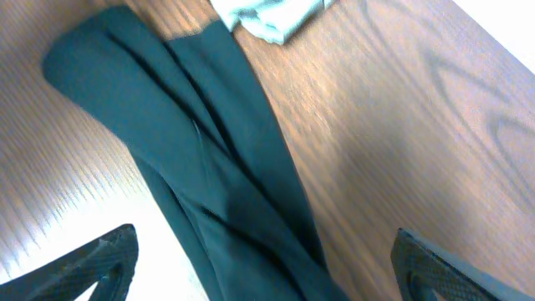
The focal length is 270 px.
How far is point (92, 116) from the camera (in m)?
0.22
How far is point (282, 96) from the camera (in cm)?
25.6
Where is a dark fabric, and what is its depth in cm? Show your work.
Location: (171, 92)
Edges: (157, 202), (274, 115)
Size in the image = sqrt((274 - 157)^2 + (202 - 115)^2) = 146 px
Real size ≈ 12.3 cm
Distance from the camera = focal length * real size / size in the image = 270 * 12.3 / 146 = 22.7 cm
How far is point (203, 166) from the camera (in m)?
0.22
